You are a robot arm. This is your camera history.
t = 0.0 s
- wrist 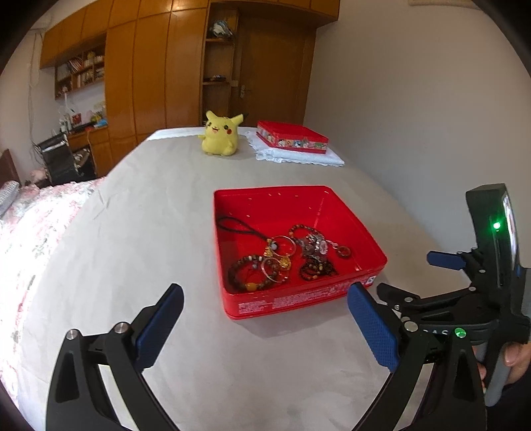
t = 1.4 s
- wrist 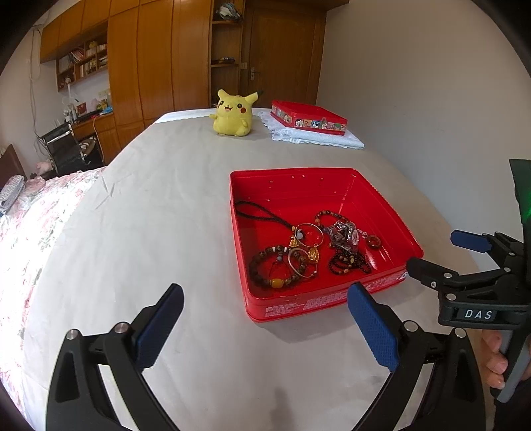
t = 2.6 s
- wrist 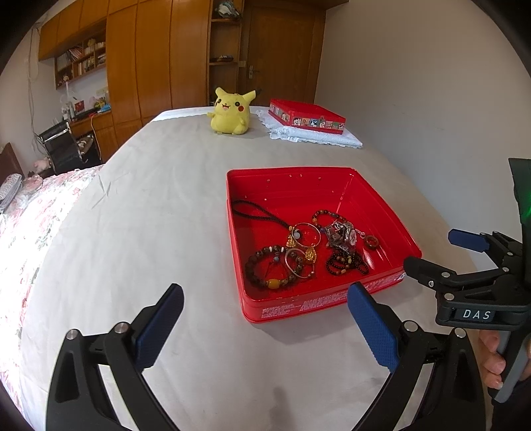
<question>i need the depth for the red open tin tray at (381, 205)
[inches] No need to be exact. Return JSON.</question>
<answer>{"estimate_in": 12}</answer>
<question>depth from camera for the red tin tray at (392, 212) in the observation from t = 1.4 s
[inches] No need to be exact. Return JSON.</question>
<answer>{"estimate_in": 11}</answer>
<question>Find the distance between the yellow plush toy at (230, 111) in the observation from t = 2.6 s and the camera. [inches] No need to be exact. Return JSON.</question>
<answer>{"estimate_in": 21}</answer>
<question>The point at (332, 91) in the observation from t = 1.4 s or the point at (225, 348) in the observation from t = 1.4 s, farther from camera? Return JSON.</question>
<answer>{"estimate": "point at (332, 91) in the observation from t = 1.4 s"}</answer>
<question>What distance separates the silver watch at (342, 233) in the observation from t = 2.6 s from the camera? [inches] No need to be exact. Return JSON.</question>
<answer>{"estimate_in": 12}</answer>
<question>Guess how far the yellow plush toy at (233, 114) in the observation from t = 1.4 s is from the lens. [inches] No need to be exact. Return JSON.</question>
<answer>{"estimate_in": 22}</answer>
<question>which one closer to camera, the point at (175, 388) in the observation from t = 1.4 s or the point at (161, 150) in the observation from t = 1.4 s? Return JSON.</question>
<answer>{"estimate": "point at (175, 388) in the observation from t = 1.4 s"}</answer>
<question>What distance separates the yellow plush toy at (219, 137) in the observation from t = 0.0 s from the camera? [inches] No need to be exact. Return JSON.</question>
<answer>{"estimate_in": 24}</answer>
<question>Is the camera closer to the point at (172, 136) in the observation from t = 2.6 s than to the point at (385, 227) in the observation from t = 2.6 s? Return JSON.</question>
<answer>{"estimate": false}</answer>
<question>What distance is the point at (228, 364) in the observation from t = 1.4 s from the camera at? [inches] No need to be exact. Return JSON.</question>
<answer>{"estimate_in": 7}</answer>
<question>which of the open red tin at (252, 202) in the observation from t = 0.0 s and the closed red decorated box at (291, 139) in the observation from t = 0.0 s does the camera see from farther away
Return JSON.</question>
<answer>{"estimate": "closed red decorated box"}</answer>
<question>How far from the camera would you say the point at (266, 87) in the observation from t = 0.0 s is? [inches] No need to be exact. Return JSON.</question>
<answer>{"estimate_in": 87}</answer>
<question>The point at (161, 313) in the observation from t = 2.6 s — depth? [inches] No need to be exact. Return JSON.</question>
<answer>{"estimate_in": 3}</answer>
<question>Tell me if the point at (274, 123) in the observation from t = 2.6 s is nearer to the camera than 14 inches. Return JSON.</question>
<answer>{"estimate": false}</answer>
